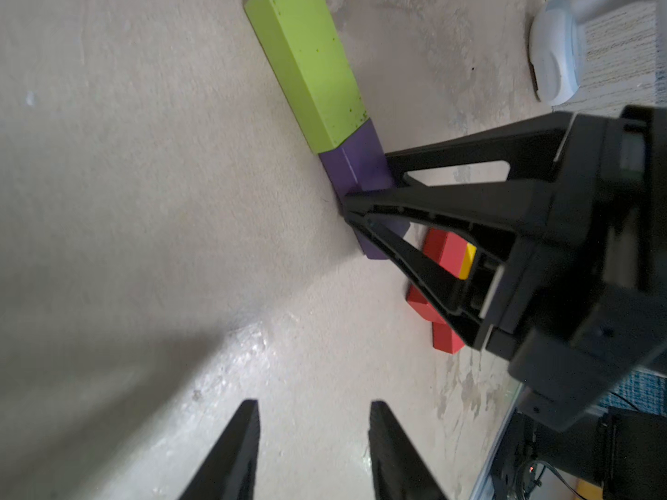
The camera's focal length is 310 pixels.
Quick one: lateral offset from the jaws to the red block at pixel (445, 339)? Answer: Right: 8.8 centimeters
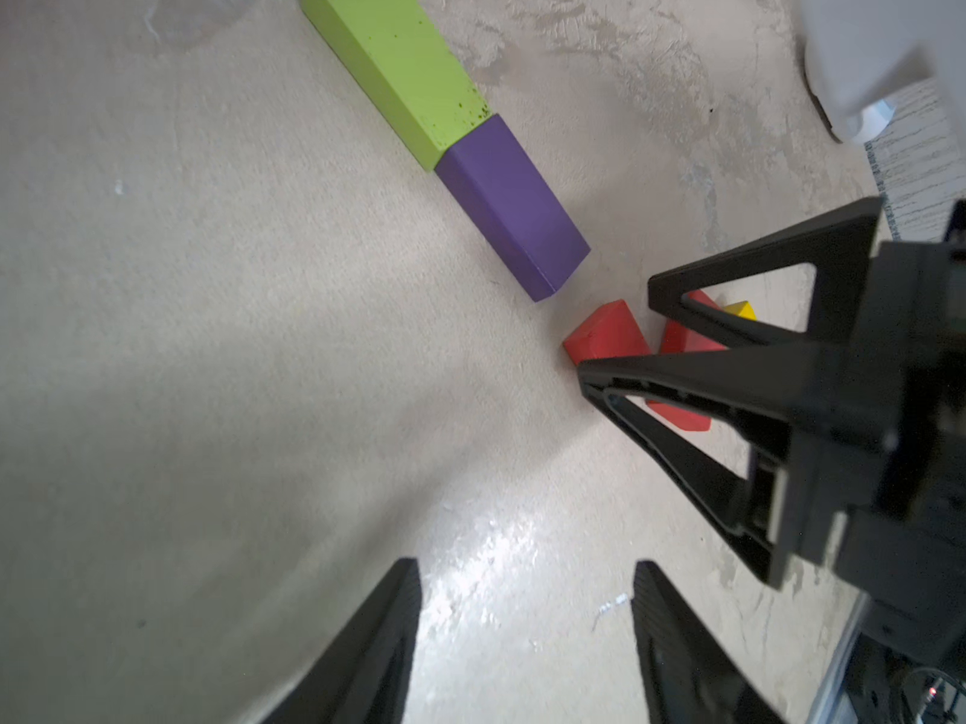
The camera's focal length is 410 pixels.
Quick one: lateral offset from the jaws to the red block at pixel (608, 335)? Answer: Right: 3.0 centimeters
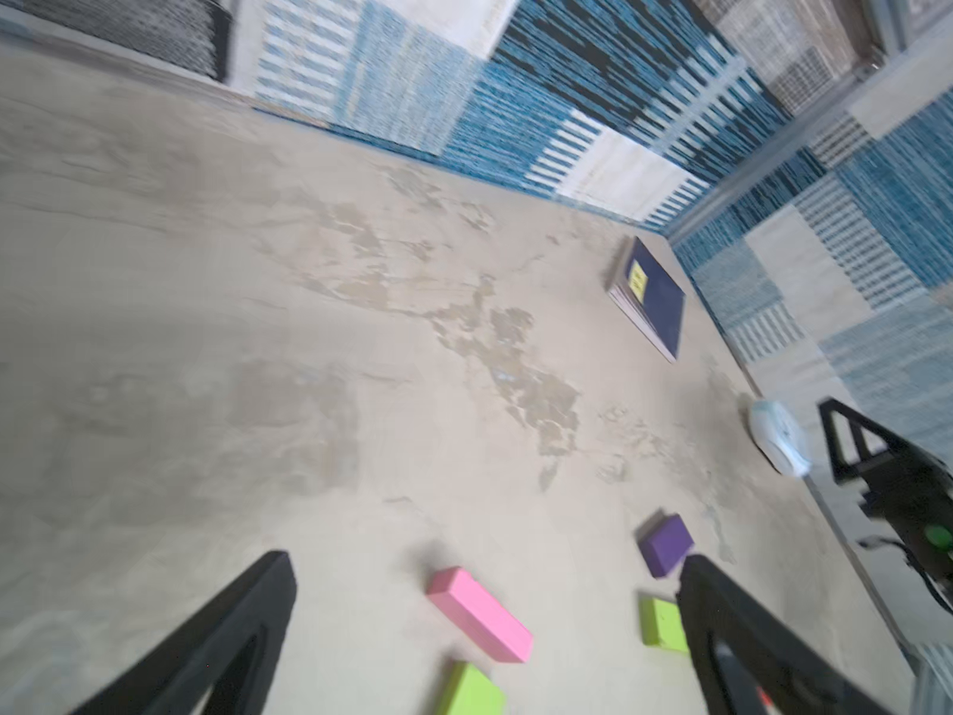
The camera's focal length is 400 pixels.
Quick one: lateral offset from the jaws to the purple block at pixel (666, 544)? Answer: Right: 15.4 centimeters
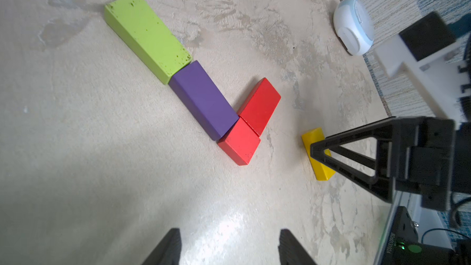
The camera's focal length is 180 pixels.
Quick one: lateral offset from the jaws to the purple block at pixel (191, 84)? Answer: Left: 3.4 centimeters
